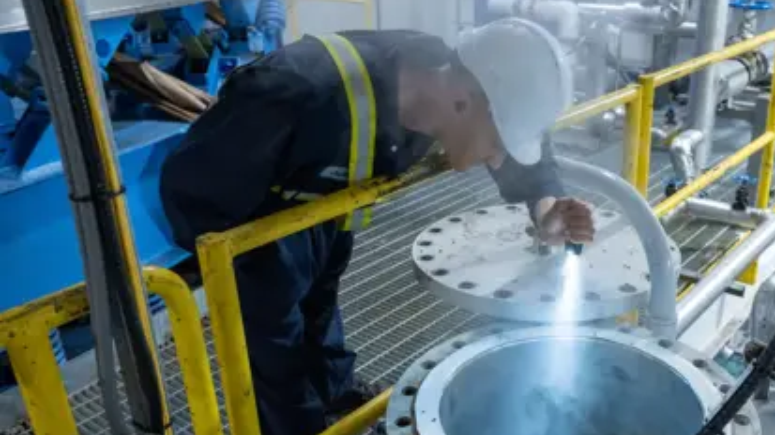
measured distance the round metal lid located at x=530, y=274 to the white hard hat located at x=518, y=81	47 cm.
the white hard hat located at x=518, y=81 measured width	18 cm.
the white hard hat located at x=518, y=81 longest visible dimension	31 cm.
